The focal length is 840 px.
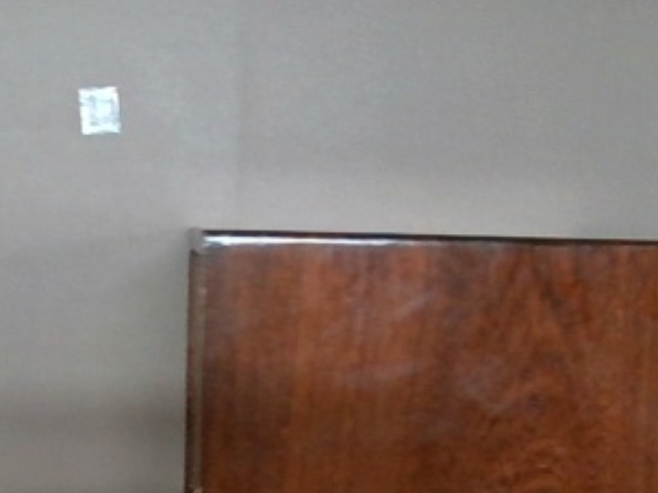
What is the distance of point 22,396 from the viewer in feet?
1.749

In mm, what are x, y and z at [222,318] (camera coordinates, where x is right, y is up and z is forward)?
(-45, -30, 352)

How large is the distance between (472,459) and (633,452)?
7.4 cm

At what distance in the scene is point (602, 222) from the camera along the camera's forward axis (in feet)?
2.009

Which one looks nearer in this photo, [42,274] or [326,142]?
[42,274]

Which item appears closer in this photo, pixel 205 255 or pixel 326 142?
pixel 205 255

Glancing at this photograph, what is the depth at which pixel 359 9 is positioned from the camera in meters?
0.574

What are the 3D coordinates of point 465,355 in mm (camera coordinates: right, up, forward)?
(58, -48, 375)

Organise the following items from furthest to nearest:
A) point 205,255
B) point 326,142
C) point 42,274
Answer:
point 326,142, point 42,274, point 205,255

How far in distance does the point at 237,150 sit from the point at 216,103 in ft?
0.110

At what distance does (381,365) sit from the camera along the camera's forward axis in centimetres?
36.7

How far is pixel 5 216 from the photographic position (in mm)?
529

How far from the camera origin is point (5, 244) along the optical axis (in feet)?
1.737

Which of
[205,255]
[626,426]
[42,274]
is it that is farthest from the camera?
[42,274]

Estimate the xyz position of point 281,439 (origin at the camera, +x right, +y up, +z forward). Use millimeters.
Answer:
(-21, -83, 359)

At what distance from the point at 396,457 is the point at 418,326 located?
58mm

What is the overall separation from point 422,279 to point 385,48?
25.2cm

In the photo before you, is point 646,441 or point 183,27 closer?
point 646,441

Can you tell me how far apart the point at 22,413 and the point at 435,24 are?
374 millimetres

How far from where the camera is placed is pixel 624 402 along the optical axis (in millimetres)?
391

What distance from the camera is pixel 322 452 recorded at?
36.3 centimetres

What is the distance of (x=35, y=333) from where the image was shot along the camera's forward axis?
53.4cm

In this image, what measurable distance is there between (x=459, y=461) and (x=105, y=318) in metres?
0.269
